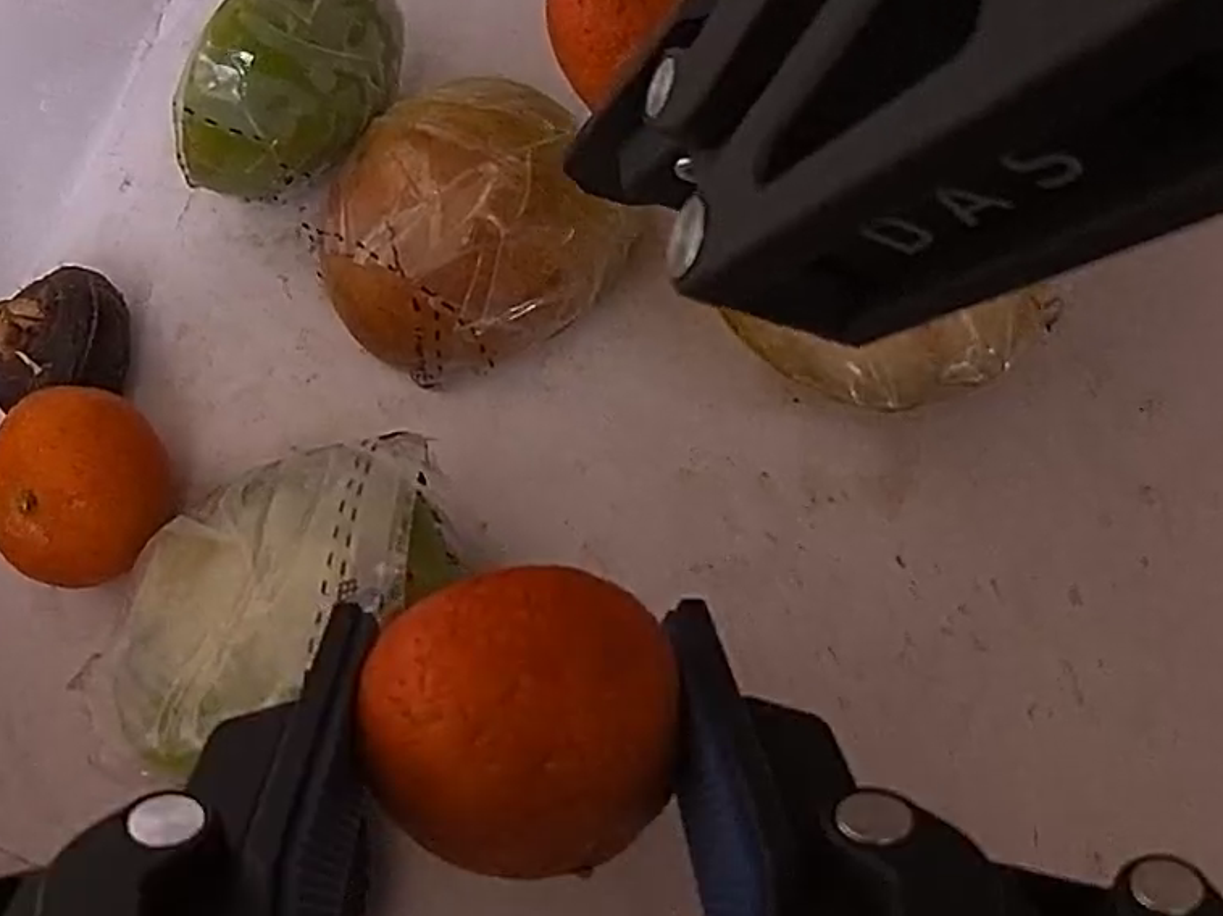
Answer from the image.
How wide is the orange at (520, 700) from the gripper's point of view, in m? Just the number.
0.033
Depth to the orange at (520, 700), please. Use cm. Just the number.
9.3
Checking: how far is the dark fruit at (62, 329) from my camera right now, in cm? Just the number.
20.0
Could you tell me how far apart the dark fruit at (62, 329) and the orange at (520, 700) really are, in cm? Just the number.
15.3
